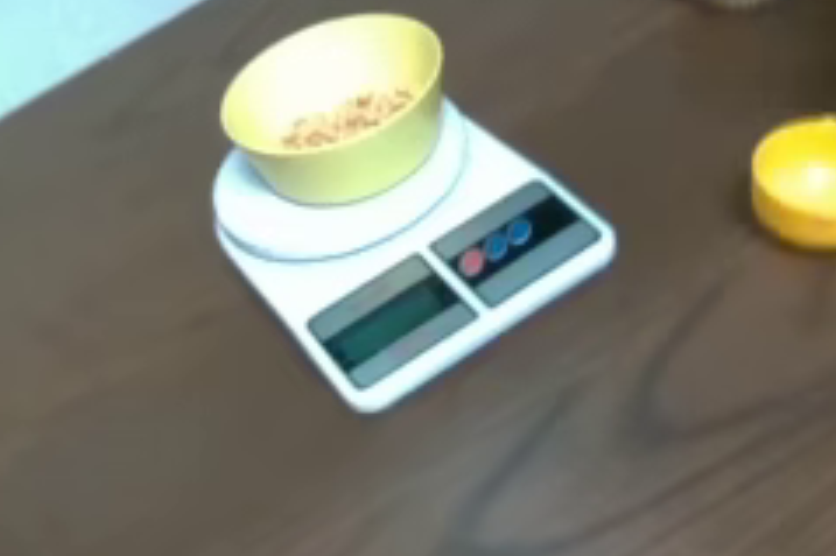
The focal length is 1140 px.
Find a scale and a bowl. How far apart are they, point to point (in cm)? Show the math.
Scale: at (397, 278), depth ≈ 56.1 cm
Bowl: at (358, 54), depth ≈ 62.3 cm
Difference across the image ≈ 12.8 cm
Depth difference = 62.3 - 56.1 = 6.2 cm
Straight-line distance = √(difference across the image² + depth difference²) = √(12.8² + 6.2²) = 14.2 cm
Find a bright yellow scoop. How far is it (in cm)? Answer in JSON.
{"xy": [834, 173], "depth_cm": 52.2}
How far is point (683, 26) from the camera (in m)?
0.669
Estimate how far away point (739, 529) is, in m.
0.433
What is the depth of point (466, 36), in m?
0.736
